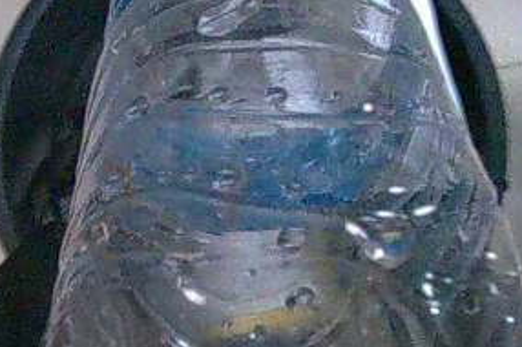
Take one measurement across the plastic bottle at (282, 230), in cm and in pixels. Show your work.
True size ≈ 4.9 cm
Opposite edges: (75, 190), (521, 277)
Size in pixels = √((521 - 75)² + (277 - 190)²) = 454 px
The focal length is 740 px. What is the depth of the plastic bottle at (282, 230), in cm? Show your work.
Distance = focal length · true size / size in pixels = 740 · 4.9 / 454 = 8.0 cm
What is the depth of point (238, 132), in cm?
8.6
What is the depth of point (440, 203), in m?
0.076
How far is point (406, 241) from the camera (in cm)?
7.2
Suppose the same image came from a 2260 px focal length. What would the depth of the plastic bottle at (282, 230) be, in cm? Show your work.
Distance = focal length · true size / size in pixels = 2260 · 4.9 / 454 = 24.4 cm
